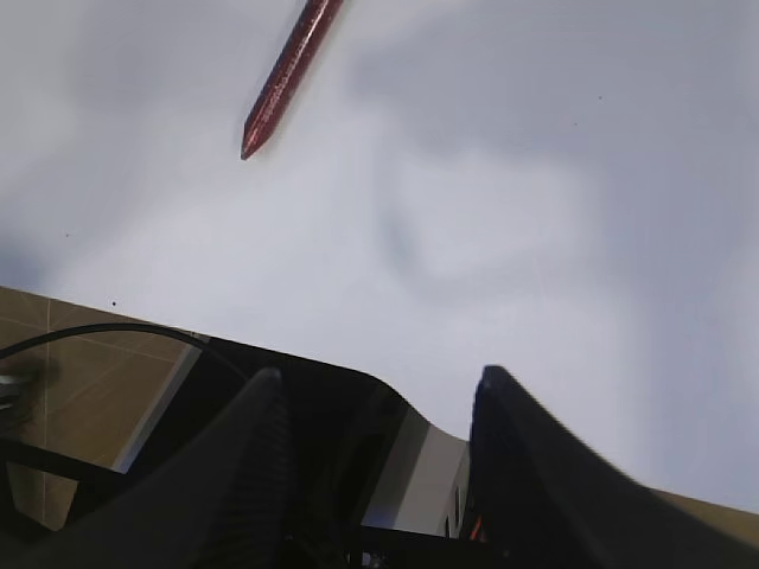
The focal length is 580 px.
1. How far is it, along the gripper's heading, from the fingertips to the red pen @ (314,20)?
roughly 20.3 cm
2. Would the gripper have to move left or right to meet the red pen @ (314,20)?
left
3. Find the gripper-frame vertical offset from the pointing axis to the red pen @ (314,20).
up by 6.3 cm
